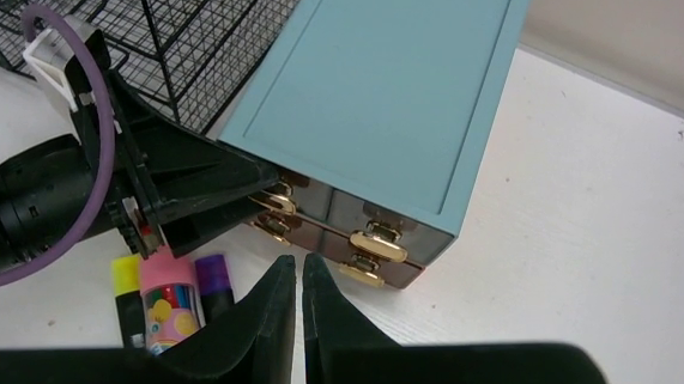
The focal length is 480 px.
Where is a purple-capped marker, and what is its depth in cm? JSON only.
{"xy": [215, 288], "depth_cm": 39.3}
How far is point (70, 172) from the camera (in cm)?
25.2
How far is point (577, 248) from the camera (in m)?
0.441
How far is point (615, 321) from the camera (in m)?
0.415
